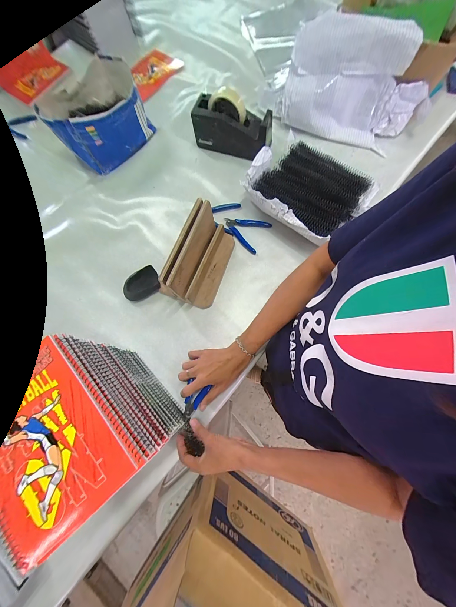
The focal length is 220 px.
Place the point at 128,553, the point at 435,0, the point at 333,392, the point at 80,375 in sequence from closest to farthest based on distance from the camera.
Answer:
1. the point at 333,392
2. the point at 80,375
3. the point at 435,0
4. the point at 128,553

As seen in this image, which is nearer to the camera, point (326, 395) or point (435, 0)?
point (326, 395)

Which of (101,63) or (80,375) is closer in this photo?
(80,375)

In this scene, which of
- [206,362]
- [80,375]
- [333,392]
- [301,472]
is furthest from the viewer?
[206,362]

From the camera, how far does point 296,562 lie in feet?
1.44

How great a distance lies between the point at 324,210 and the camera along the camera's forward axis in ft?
1.65

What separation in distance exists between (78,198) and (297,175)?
0.57m

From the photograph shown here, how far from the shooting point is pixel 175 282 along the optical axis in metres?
0.42

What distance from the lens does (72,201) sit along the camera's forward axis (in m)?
0.57

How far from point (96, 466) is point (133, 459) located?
0.04 m

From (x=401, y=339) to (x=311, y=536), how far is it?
68.7 cm

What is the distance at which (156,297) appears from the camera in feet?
1.71

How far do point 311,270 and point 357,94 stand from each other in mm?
502

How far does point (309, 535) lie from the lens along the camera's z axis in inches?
22.13

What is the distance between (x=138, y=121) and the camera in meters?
0.55

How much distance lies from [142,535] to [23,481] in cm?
124.8

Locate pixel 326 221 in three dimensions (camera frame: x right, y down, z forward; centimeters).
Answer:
(22.3, -18.7, 49.1)

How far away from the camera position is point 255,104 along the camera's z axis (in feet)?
2.10

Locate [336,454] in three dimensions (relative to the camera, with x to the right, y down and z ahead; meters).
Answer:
(0.168, 0.233, 0.334)

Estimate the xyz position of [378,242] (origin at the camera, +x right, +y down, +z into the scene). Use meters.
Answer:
(0.159, -0.065, 0.229)

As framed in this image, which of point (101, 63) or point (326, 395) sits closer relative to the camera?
point (326, 395)

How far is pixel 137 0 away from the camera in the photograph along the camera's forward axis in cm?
76.7

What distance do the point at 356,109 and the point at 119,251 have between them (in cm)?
68.3
